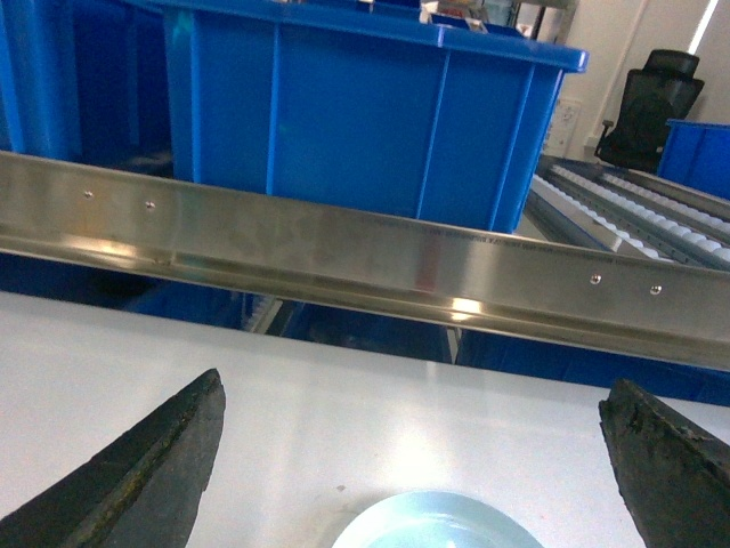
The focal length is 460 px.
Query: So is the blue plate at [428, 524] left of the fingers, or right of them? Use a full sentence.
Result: The lateral correction needed for the blue plate at [428, 524] is to the right.
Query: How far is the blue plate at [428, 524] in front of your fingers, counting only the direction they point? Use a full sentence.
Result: Projected onto the approach axis, the distance from the fingertips to the blue plate at [428, 524] comes to 13 cm.
